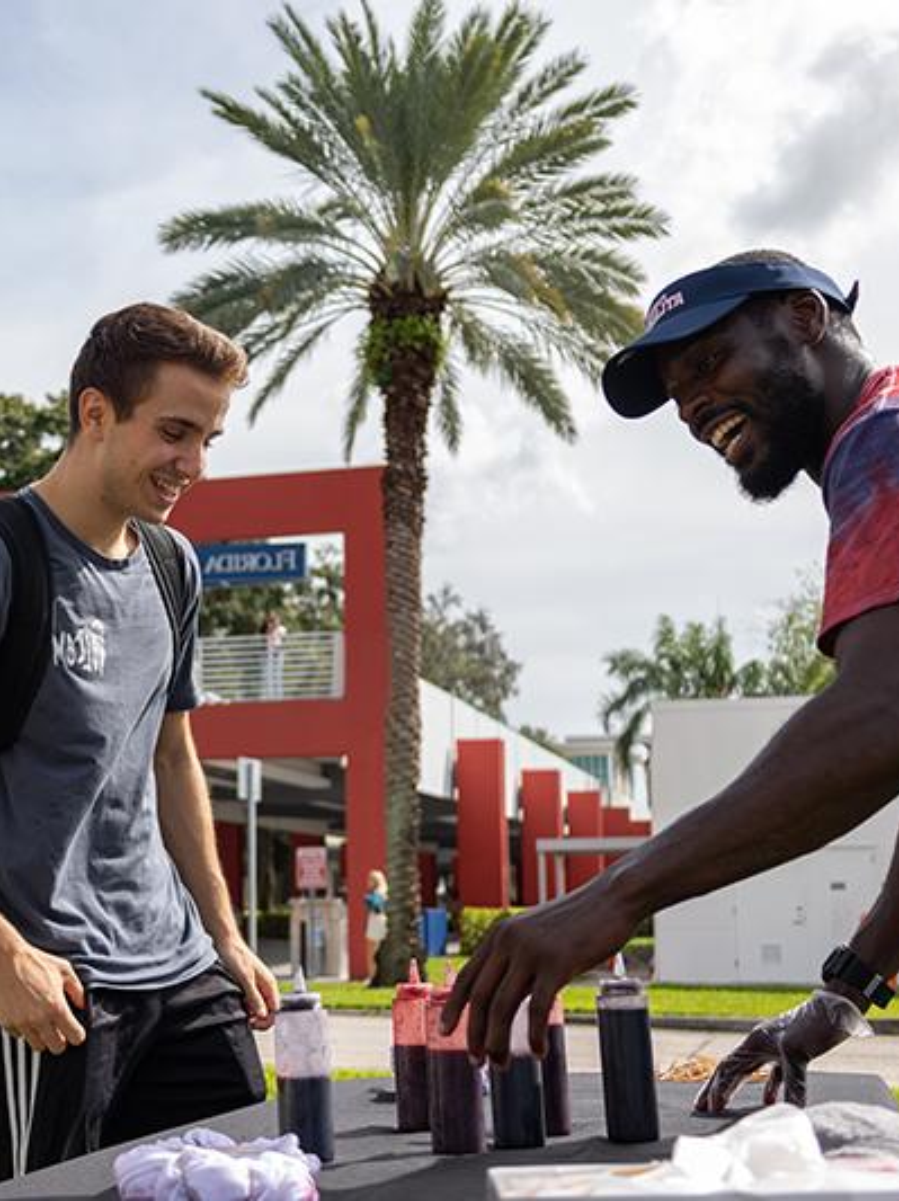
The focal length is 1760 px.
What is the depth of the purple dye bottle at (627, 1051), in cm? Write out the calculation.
Endpoints: (620, 977), (634, 1144)
Real size ≈ 23.1 cm
Apparent size = √((634 - 620)² + (1144 - 977)²) = 168 px
Distance = focal length · real size / apparent size = 1760 · 23.1 / 168 = 242.0 cm
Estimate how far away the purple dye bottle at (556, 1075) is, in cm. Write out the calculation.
Endpoints: (553, 1004), (560, 1137)
Real size ≈ 19.5 cm
Apparent size = √((560 - 553)² + (1137 - 1004)²) = 133 px
Distance = focal length · real size / apparent size = 1760 · 19.5 / 133 = 258.0 cm
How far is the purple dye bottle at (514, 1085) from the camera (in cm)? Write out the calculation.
Endpoints: (524, 1004), (533, 1148)
Real size ≈ 20.2 cm
Apparent size = √((533 - 524)² + (1148 - 1004)²) = 144 px
Distance = focal length · real size / apparent size = 1760 · 20.2 / 144 = 246.9 cm
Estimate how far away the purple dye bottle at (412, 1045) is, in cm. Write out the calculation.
Endpoints: (410, 960), (409, 1133)
Real size ≈ 26.3 cm
Apparent size = √((410 - 409)² + (1133 - 960)²) = 173 px
Distance = focal length · real size / apparent size = 1760 · 26.3 / 173 = 267.6 cm
